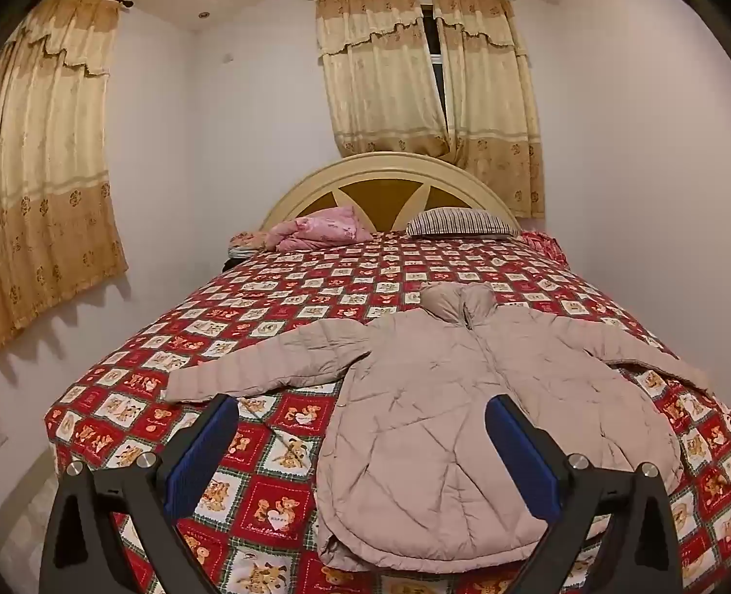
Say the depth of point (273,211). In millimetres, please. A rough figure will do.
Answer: 2061 mm
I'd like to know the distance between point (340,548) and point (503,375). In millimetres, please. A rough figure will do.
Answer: 353 mm
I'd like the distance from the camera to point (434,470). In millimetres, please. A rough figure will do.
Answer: 280 mm
